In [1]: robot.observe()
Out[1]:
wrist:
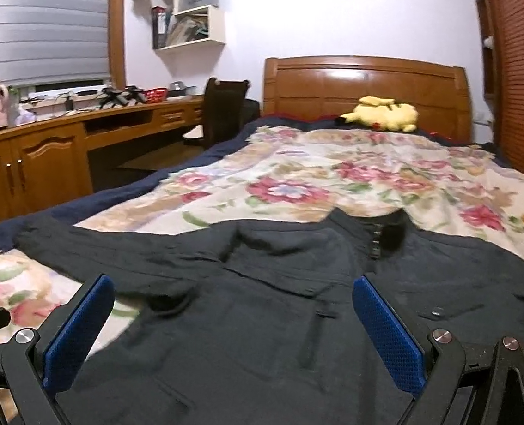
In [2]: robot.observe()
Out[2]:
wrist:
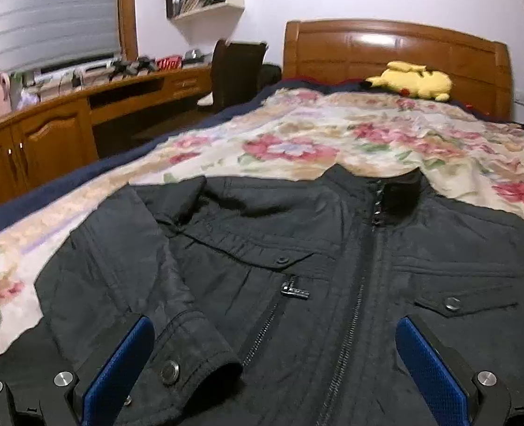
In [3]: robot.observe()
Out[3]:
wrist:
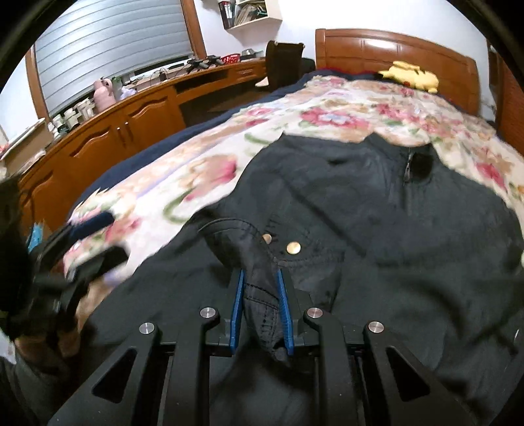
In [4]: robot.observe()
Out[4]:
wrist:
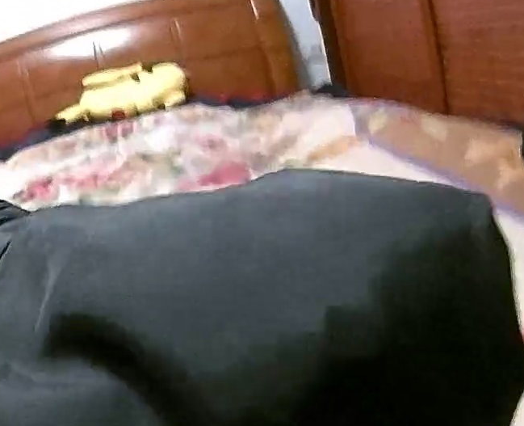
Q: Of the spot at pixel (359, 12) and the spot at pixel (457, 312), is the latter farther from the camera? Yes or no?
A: no
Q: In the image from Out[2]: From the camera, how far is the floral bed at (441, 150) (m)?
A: 0.61 m
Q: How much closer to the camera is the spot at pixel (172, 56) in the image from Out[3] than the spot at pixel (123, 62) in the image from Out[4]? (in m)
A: 0.67 m
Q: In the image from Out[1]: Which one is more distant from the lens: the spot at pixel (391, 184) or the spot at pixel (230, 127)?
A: the spot at pixel (230, 127)
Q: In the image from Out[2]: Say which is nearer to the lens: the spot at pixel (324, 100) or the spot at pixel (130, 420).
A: the spot at pixel (130, 420)
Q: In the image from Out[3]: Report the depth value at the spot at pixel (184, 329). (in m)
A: 0.07 m
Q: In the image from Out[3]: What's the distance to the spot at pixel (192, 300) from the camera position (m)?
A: 0.19 m
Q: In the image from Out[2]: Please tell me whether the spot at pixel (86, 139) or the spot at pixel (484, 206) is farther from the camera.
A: the spot at pixel (86, 139)
